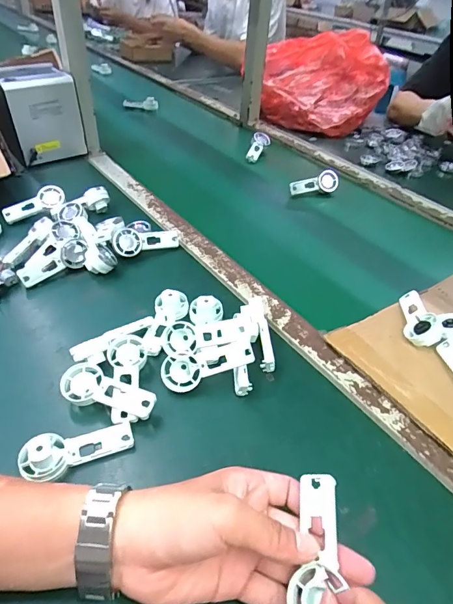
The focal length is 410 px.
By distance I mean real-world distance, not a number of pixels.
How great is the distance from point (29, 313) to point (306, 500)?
394 millimetres

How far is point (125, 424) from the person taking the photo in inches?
14.81

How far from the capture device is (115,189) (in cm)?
73.2

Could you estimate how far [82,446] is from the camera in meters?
0.365

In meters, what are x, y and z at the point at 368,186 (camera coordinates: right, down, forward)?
(0.294, -0.239, 0.837)

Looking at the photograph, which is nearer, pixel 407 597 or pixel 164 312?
pixel 407 597

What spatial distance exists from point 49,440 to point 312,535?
8.98 inches

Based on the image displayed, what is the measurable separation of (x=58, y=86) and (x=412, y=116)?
92.4cm

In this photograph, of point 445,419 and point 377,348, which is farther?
point 377,348

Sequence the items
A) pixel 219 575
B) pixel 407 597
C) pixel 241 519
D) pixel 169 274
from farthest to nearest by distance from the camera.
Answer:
1. pixel 169 274
2. pixel 407 597
3. pixel 219 575
4. pixel 241 519

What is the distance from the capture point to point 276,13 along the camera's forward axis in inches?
63.21

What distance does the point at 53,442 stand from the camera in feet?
1.159

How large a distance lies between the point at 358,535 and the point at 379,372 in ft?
0.542

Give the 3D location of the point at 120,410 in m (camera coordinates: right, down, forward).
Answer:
(-0.099, 0.101, 0.378)

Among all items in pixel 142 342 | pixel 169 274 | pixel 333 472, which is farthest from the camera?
pixel 169 274

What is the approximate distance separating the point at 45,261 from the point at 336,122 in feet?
2.709

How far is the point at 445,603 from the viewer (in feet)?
0.948

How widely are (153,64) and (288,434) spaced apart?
1.677 metres

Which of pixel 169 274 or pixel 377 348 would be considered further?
pixel 169 274

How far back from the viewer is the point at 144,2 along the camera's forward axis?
2251 mm

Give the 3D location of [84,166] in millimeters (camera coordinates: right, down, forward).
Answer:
(-279, -267, 800)

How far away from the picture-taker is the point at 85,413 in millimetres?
397

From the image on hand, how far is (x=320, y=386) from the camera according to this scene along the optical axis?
0.427 metres
